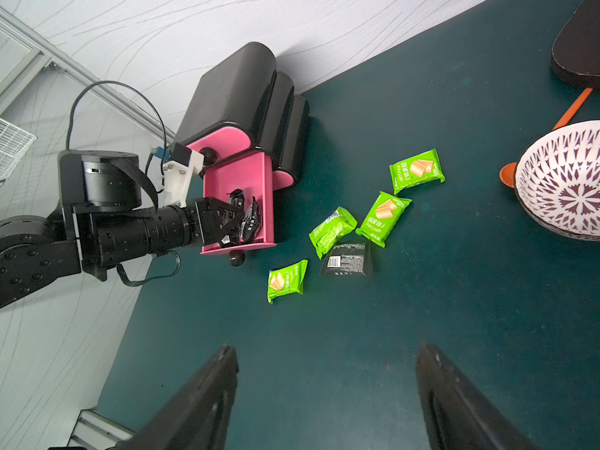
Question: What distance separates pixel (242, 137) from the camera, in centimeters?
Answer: 44.6

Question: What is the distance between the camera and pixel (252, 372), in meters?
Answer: 0.408

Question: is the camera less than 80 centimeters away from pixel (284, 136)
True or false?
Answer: True.

